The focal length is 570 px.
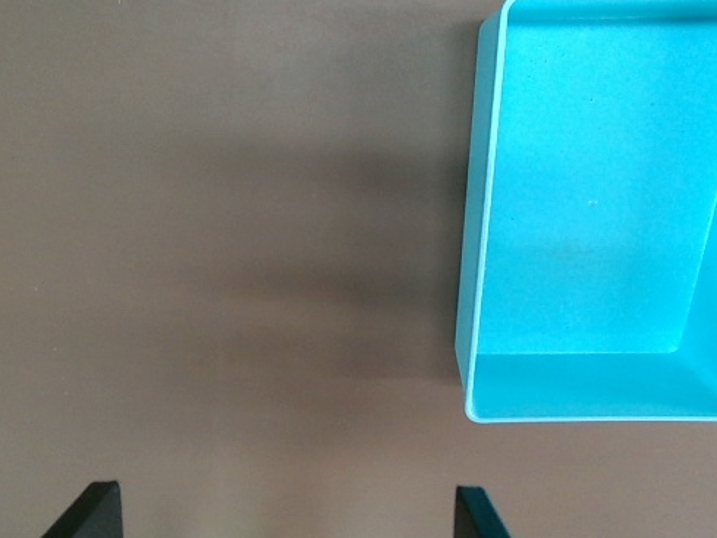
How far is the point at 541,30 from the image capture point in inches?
18.20

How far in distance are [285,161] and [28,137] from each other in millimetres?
222

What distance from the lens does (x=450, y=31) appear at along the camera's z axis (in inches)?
18.20

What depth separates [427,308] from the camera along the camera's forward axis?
1.779 feet

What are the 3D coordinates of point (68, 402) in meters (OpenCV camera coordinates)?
(-0.301, 0.138, 0.566)

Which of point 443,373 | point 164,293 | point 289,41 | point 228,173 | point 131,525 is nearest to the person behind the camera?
point 289,41

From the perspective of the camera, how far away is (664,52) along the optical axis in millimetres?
471

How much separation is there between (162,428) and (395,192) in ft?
1.12

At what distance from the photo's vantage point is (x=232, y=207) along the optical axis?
1.653ft

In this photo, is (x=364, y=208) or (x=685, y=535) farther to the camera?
(x=685, y=535)

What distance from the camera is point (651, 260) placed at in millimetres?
531

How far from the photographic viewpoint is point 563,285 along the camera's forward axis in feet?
1.76

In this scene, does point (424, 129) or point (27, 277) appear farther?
point (27, 277)

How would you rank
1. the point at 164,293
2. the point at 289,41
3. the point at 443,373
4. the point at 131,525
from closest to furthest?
the point at 289,41, the point at 164,293, the point at 443,373, the point at 131,525

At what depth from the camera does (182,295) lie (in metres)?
0.53

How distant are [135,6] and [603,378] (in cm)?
50.6

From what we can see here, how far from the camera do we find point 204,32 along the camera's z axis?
0.46 m

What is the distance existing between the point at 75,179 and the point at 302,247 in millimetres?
209

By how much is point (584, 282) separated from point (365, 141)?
241mm

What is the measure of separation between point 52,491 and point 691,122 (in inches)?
28.82

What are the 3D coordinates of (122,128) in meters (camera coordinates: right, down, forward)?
(-0.201, -0.120, 0.477)

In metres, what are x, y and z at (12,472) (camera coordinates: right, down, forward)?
(-0.381, 0.224, 0.593)
